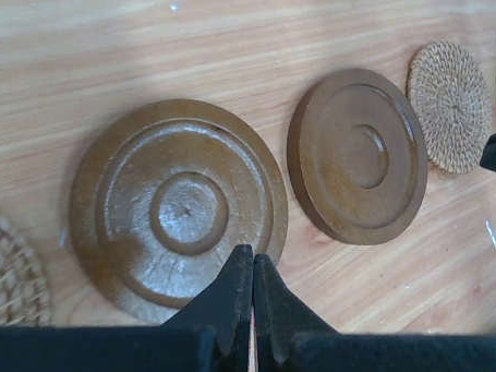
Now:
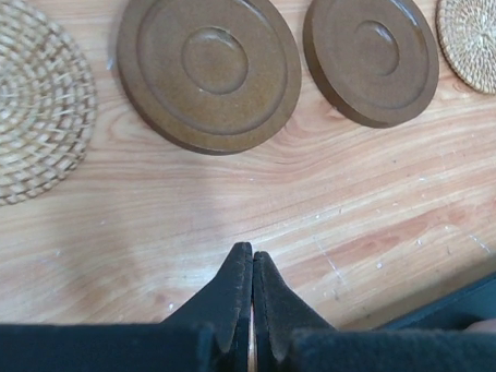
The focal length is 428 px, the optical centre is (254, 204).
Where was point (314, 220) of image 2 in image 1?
hidden
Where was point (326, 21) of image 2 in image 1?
[313, 136]
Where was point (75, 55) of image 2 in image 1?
[19, 244]
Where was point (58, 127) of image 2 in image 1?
hidden
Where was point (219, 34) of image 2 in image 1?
[194, 178]
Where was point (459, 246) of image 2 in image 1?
hidden
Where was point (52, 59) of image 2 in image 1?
out of view
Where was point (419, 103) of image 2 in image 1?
[408, 213]
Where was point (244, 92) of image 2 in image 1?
[226, 244]
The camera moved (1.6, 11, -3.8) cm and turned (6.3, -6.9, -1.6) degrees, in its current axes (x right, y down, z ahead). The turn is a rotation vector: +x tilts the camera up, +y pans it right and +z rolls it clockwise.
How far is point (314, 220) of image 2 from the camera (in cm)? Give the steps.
Match in image 1: hidden, so can't triangulate
Estimated depth ≈ 26.8 cm
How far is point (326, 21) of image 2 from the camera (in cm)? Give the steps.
Match in image 1: (313, 136)
Lens distortion: small
Corrected for the turn = (313, 136) rotated by (-6.3, 6.9, 1.6) degrees = (367, 185)
Parallax in y = 185 - 21 = 164 px
Pixels from centre = 185 - 204 = -19 px
Depth = (focal length · move down - pixels from centre · move ahead) / parallax = (428 · 11 - (-19) · (-3.8)) / 164 = (4708 - 72.2) / 164 = 4635.8 / 164 = 28.3 cm
